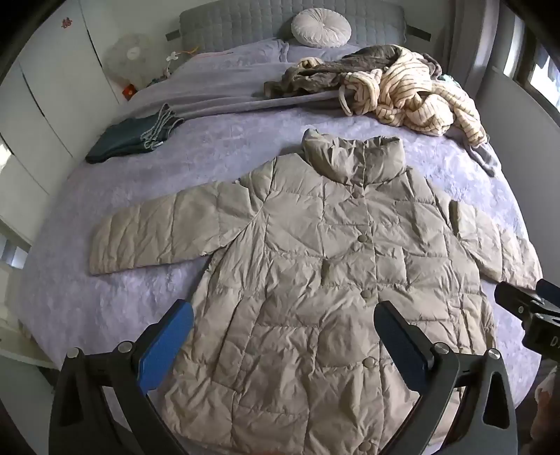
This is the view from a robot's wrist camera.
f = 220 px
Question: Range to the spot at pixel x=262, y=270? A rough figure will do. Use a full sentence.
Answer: The depth at the spot at pixel x=262, y=270 is 13 inches.

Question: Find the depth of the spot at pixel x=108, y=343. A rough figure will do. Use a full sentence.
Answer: The camera sees the spot at pixel x=108, y=343 at a depth of 11 inches.

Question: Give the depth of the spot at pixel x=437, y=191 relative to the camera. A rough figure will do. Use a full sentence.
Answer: The spot at pixel x=437, y=191 is at a depth of 14 inches.

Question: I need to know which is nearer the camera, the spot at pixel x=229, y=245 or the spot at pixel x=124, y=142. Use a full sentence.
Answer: Between the spot at pixel x=229, y=245 and the spot at pixel x=124, y=142, the one more in the foreground is the spot at pixel x=229, y=245.

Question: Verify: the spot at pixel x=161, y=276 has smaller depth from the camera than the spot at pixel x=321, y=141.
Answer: Yes.

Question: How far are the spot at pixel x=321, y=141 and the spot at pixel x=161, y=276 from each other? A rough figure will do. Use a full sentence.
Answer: Measured point to point, the spot at pixel x=321, y=141 and the spot at pixel x=161, y=276 are 16 inches apart.

